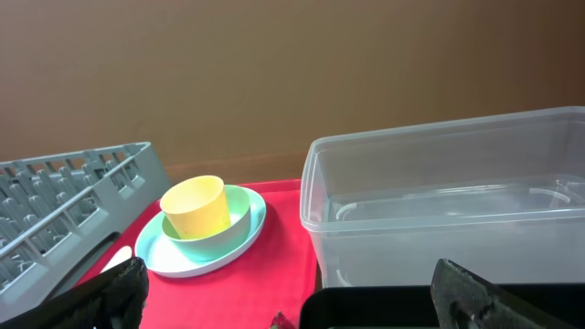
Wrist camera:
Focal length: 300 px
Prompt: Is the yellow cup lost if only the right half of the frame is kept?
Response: yes

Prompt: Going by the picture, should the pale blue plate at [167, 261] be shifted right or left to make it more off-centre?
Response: left

